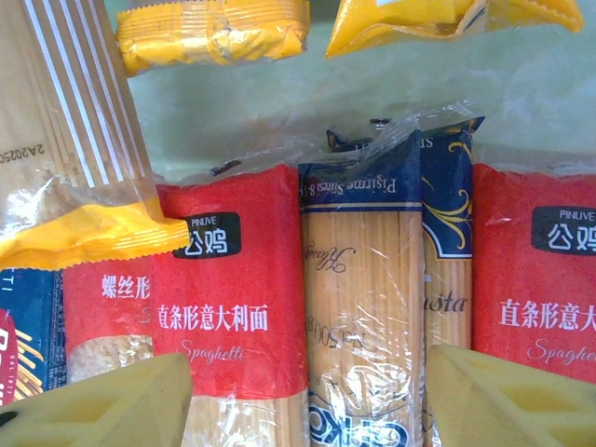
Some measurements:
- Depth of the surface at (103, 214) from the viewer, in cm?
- ~15.7 cm
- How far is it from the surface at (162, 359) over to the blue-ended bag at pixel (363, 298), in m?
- ~0.096 m
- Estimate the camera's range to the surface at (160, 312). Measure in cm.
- ~17.9 cm
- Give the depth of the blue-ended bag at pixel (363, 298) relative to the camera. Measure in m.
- ~0.159 m
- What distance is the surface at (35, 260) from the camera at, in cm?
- ~14.5 cm
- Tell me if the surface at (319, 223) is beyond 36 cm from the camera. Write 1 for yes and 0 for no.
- 0
